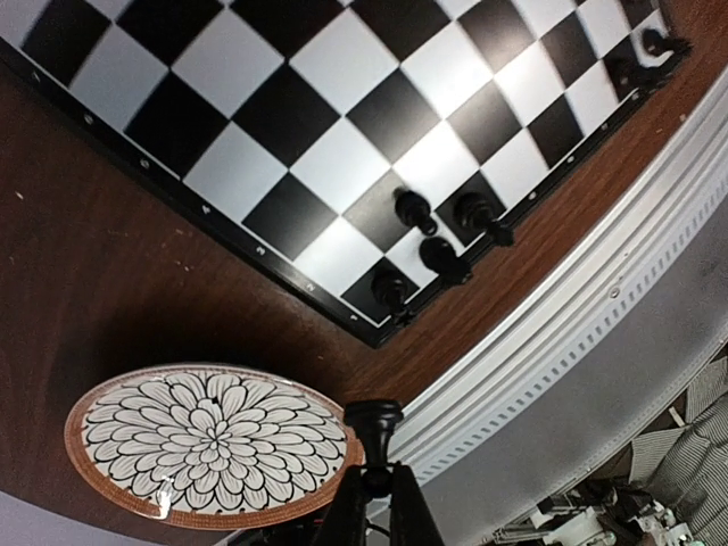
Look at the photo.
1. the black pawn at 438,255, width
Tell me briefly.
About 13 mm.
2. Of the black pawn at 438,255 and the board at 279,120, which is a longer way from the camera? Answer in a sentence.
The black pawn is further.
